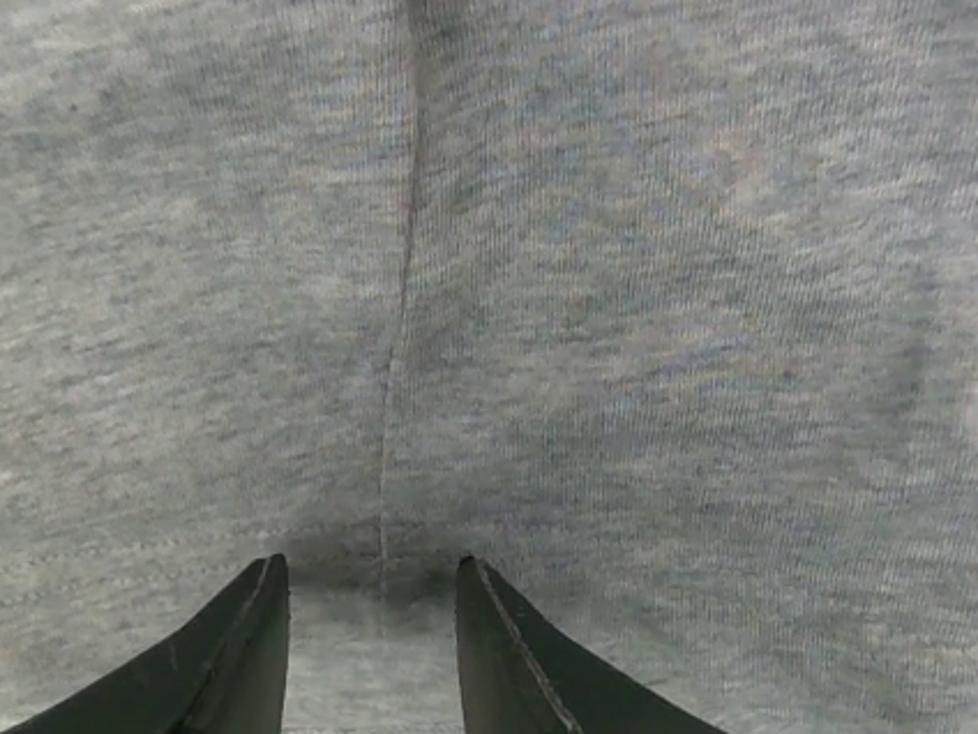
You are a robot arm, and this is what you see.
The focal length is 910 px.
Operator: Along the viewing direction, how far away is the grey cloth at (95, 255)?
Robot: 5.7 inches, roughly.
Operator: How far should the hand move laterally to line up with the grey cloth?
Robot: 1.7 inches left to line up with the grey cloth.
